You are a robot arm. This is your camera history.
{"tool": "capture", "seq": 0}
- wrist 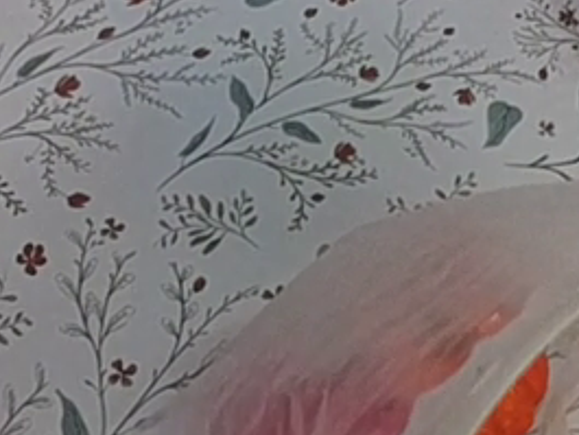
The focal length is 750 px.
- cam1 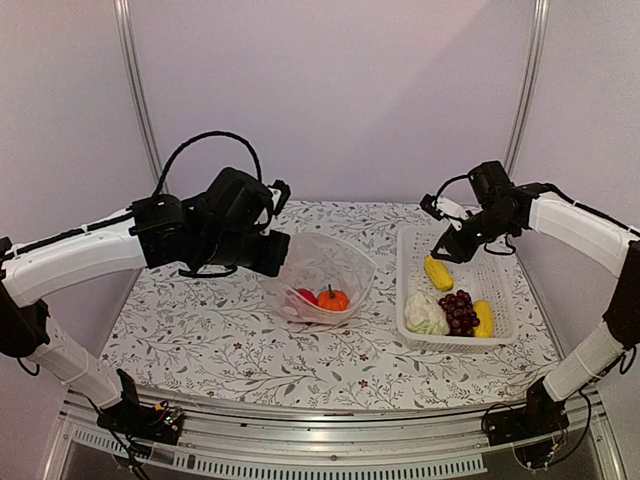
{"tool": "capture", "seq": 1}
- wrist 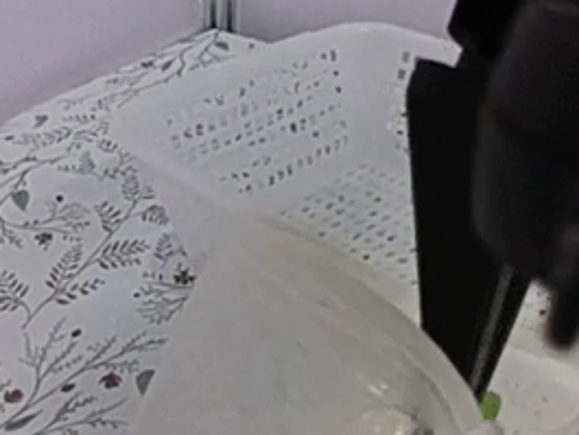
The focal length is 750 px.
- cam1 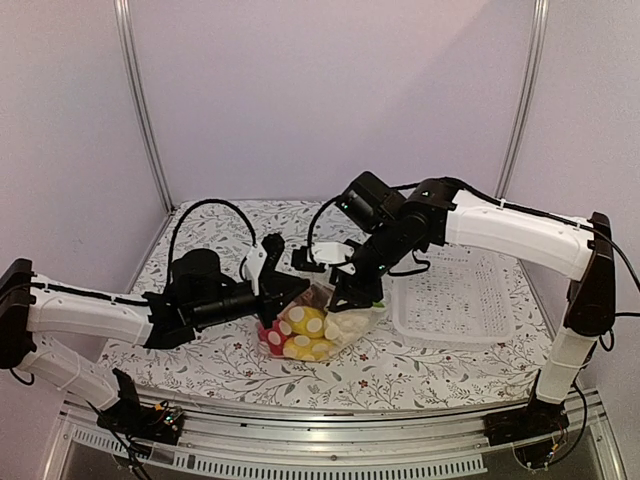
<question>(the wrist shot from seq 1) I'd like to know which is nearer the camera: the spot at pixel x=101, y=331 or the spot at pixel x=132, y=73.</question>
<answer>The spot at pixel x=101, y=331.</answer>
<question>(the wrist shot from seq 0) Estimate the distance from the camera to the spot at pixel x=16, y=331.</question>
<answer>35.7 cm.</answer>
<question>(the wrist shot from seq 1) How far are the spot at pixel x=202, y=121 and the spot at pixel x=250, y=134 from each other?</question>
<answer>4.4 cm.</answer>
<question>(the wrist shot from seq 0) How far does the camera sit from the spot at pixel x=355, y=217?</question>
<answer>37.8 cm.</answer>
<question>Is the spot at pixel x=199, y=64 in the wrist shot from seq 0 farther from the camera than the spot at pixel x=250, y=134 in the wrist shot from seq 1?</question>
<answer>No.</answer>
